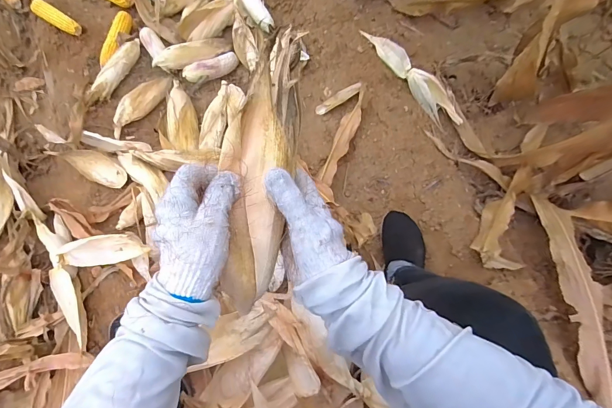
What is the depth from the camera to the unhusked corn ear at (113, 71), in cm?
105.1
